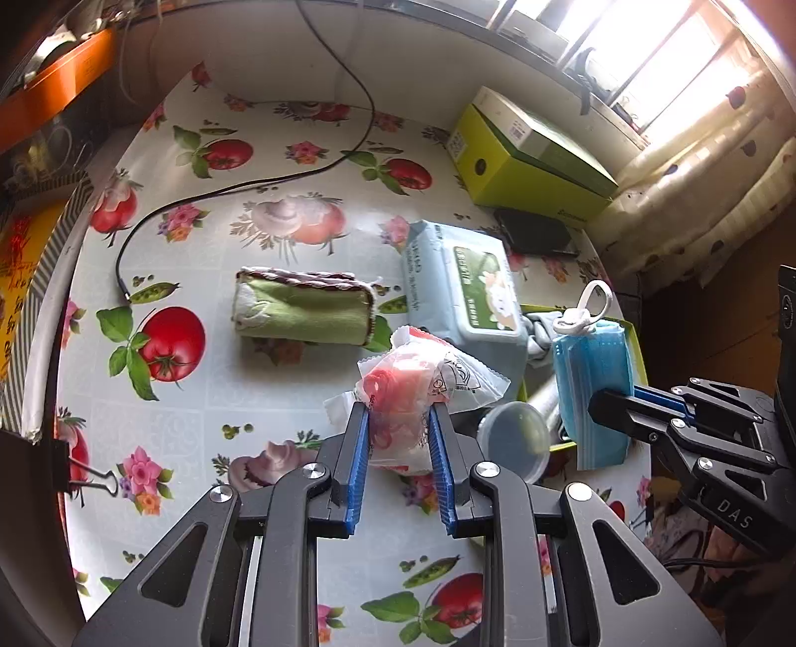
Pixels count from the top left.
Is the green towel at pixel [280, 304]'s width under 10 centimetres? (Y/N) -> Y.
Measure how far the green towel at pixel [280, 304] and the wet wipes pack at pixel [457, 274] are from each other. -> 14.4 centimetres.
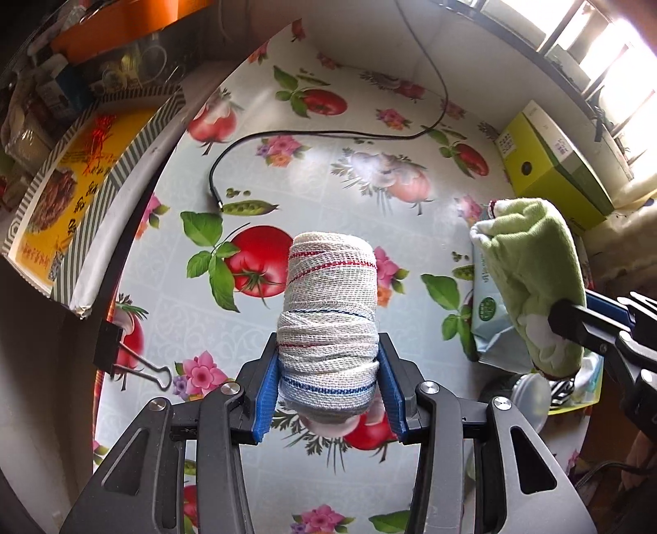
Is the woven white roll at pixel [327, 336]'s width under 3 centimetres? (Y/N) -> N.
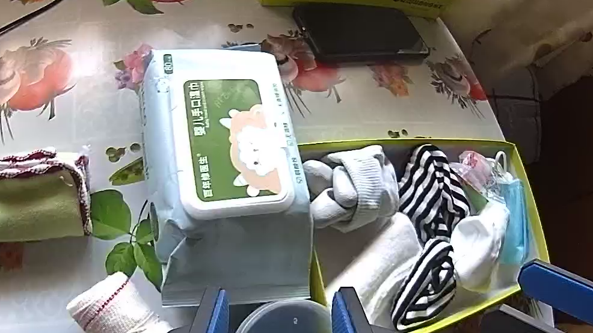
Is the wet wipes pack at pixel [224, 168]'s width under 5 centimetres? (Y/N) -> N.
